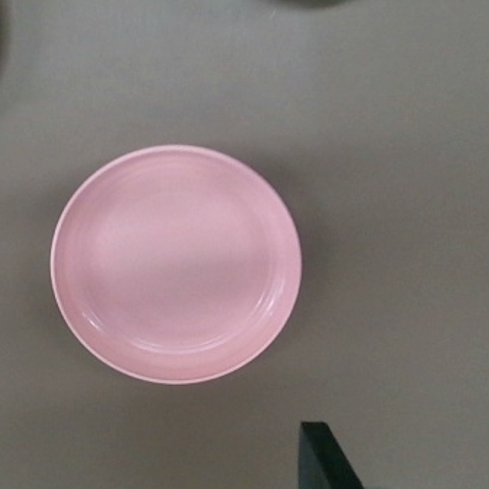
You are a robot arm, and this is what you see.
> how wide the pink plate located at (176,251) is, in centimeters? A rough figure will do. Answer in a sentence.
From the image, the width of the pink plate located at (176,251) is estimated at 19 cm.
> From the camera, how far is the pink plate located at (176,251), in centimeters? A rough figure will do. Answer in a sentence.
The pink plate located at (176,251) is at a depth of 46 cm.
